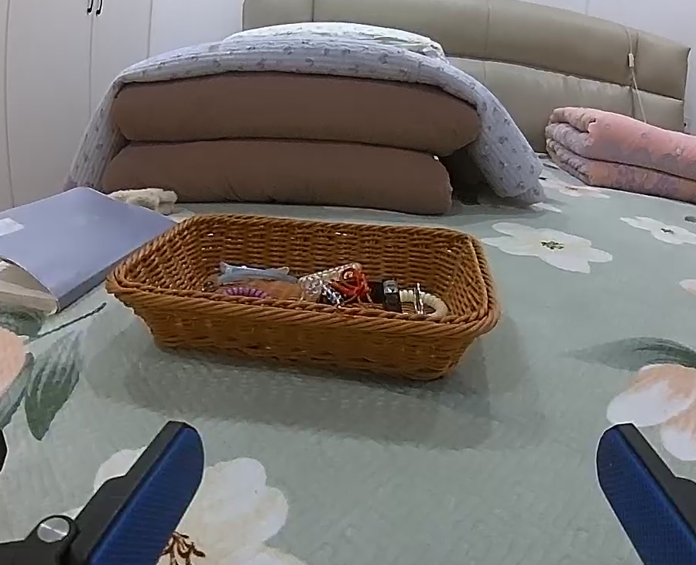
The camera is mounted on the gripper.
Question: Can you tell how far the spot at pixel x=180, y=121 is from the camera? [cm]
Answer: The spot at pixel x=180, y=121 sits about 75.1 centimetres away.

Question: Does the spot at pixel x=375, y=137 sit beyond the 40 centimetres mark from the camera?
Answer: yes

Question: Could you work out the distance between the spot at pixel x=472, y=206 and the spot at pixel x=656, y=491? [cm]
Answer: Close to 83.4 centimetres.

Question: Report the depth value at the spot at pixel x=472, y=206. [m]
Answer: Around 0.867 metres.

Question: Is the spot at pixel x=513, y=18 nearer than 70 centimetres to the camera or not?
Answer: no

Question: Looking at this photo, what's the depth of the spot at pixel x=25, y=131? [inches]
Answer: 49.5 inches.

